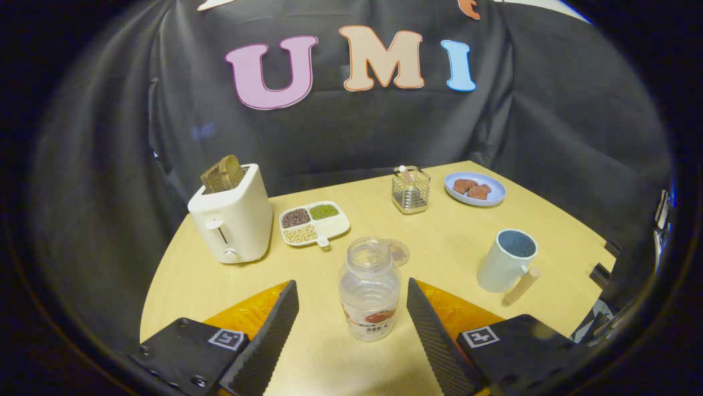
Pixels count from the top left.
lens-to-spot at pixel 355,356 distance: 21.0cm
deeper of the spot at pixel 260,217 and the spot at pixel 451,287: the spot at pixel 260,217
the spot at pixel 220,301 distance from viewpoint: 29.7cm
